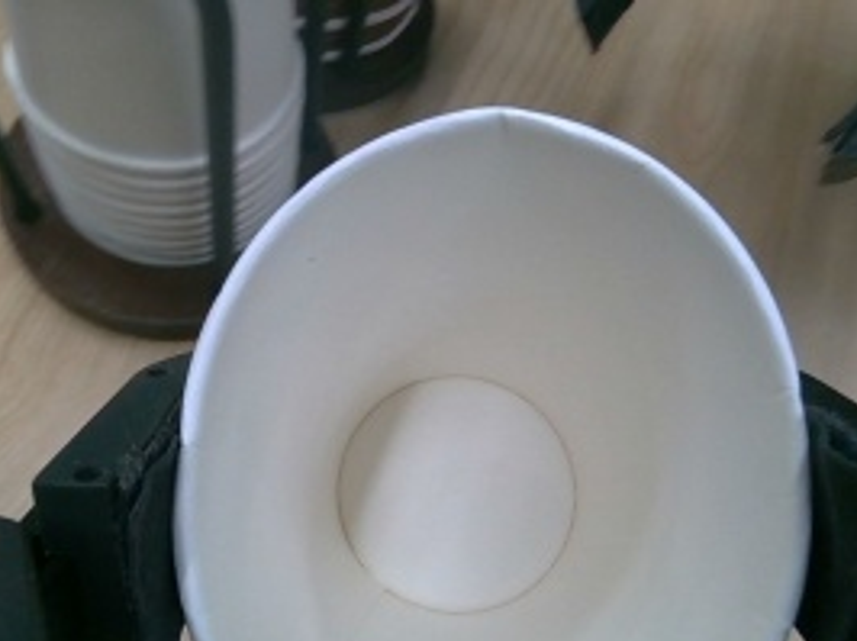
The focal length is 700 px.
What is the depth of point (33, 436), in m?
0.196
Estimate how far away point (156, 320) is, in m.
0.205
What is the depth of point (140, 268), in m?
0.209
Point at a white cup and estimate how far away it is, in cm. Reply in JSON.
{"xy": [491, 468], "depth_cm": 12.1}
